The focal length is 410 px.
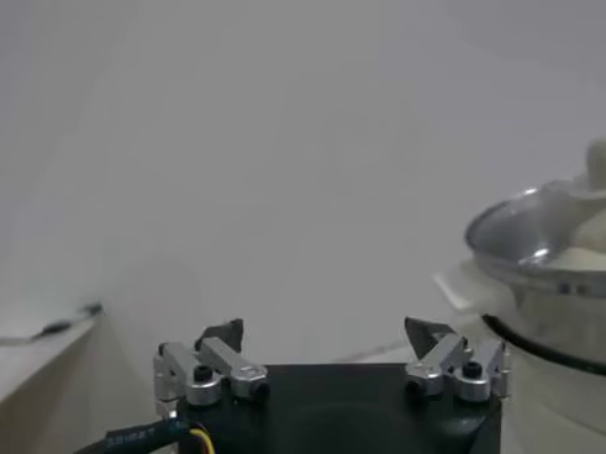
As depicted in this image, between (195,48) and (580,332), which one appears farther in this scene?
(195,48)

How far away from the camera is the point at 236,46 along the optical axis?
1.934 feet

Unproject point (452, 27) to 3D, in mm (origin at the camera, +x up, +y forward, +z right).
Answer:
(287, 584, 216)

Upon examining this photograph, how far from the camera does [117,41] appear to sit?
1.931 ft

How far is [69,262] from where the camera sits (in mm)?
643

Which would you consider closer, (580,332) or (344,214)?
(580,332)

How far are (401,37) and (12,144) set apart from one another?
605 millimetres

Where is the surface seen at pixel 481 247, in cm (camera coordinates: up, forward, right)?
(-2.0, 38.9, 17.3)

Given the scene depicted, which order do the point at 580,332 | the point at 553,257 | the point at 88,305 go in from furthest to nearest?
the point at 88,305 > the point at 553,257 > the point at 580,332

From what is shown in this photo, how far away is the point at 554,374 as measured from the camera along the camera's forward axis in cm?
29.2

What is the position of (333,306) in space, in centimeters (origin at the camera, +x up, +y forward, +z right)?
(-12.8, 65.3, 5.0)

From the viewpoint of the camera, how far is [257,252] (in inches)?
25.16

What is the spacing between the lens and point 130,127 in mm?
610

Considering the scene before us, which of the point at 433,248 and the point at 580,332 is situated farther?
the point at 433,248

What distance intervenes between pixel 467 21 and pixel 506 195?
26.4 centimetres

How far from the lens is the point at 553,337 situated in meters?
0.28

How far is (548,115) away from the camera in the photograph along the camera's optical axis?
0.61 metres

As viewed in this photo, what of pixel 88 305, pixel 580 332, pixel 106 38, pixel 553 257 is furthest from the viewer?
pixel 88 305

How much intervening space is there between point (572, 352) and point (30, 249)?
0.72 meters

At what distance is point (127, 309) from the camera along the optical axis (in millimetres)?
655

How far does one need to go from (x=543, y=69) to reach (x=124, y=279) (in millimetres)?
717

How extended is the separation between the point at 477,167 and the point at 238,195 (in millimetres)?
368

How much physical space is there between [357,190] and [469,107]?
0.21 metres
